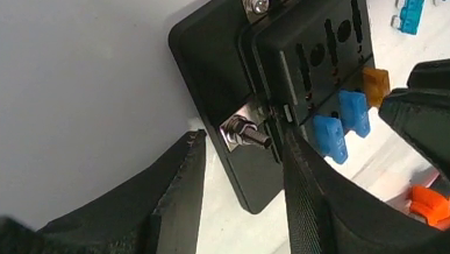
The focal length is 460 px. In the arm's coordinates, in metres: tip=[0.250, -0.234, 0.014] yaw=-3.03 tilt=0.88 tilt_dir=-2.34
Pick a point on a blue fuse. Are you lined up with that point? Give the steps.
Blue fuse: pixel (329, 131)
Spot straight below the gripper: (223, 136)
Gap right in the image: about 0.026 m
Gap up in the image: about 0.001 m
Image right, in the arm's axes = (cos(yaw), sin(yaw)) = (cos(-3.03), sin(-3.03)) = (-0.994, -0.111)
Image up, in the arm's axes = (-sin(yaw), cos(yaw)) = (0.111, -0.994)
Move = gap right * image right + gap up * image up = 0.026 * (-0.994, -0.111) + 0.001 * (0.111, -0.994) = (-0.026, -0.004) m
Target = tip + move = (0.250, -0.234) + (-0.026, -0.004) = (0.224, -0.238) m
Length of the move = sqrt((-0.026)^2 + (-0.004)^2) = 0.026 m
Lined up (within 0.02 m)? 0.026 >= 0.02, so no
